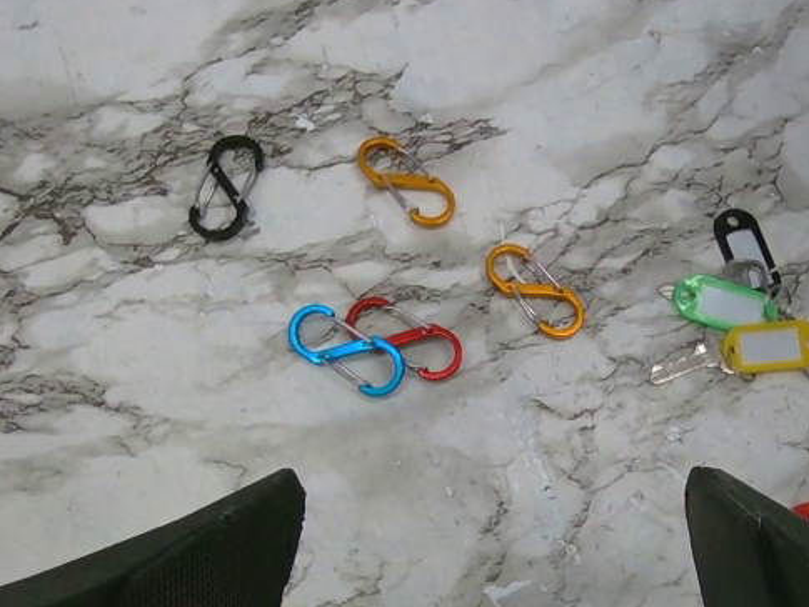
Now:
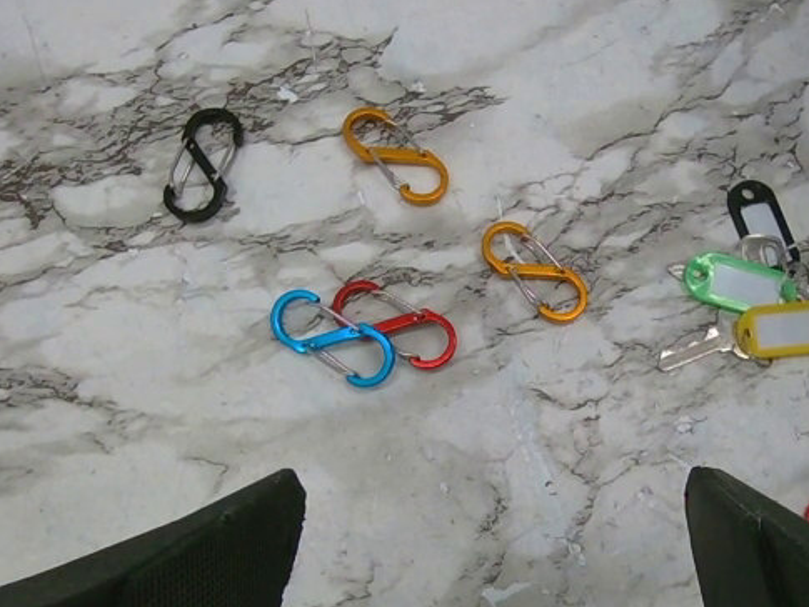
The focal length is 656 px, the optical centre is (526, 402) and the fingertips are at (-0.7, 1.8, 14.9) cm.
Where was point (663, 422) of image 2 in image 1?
[654, 432]
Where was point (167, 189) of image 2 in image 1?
[192, 209]
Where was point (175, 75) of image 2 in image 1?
[201, 104]
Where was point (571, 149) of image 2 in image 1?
[569, 177]
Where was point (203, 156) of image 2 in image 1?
[226, 179]
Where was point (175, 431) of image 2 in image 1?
[197, 435]
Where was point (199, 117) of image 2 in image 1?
[223, 143]
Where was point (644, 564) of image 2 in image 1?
[637, 564]
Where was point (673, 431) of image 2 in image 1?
[663, 440]
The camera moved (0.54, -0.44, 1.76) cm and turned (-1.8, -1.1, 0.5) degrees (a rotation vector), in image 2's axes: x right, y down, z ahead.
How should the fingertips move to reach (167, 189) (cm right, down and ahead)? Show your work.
In image 1: (192, 209)
Lens distortion: small
Corrected for the turn = (192, 209) rotated by (1.8, 1.1, -0.5) degrees = (203, 191)
Shift in x = 203 - 167 = 36 px
Pixels from centre = 203 - 526 = -323 px
Depth = (focal length · move right - pixels from centre · move ahead) / shift = (656 · 0.54 - (-323) · 1.76) / 36 = (354.24 - (-568.48)) / 36 = 922.72 / 36 = 25.6 cm
Right of the camera ≈ -14.2 cm
Down from the camera ≈ -8.4 cm
Offset = (right, down, depth) - fingertips = (-14.2, -8.4, 25.6) - (-0.7, 1.8, 14.9) = (-13.5, -10.2, 10.7) cm
Would closing now pinch that exact spot? no
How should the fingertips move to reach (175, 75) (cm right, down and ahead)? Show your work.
In image 1: (201, 104)
Lens distortion: small
Corrected for the turn = (201, 104) rotated by (1.8, 1.1, -0.5) degrees = (209, 85)
Shift in x = 209 - 175 = 34 px
Pixels from centre = 209 - 526 = -317 px
Depth = (focal length · move right - pixels from centre · move ahead) / shift = (656 · 0.54 - (-317) · 1.76) / 34 = (354.24 - (-557.92)) / 34 = 912.16 / 34 = 26.8 cm
Right of the camera ≈ -14.5 cm
Down from the camera ≈ -13.5 cm
Offset = (right, down, depth) - fingertips = (-14.5, -13.5, 26.8) - (-0.7, 1.8, 14.9) = (-13.8, -15.3, 11.9) cm
Would closing now pinch that exact spot? no
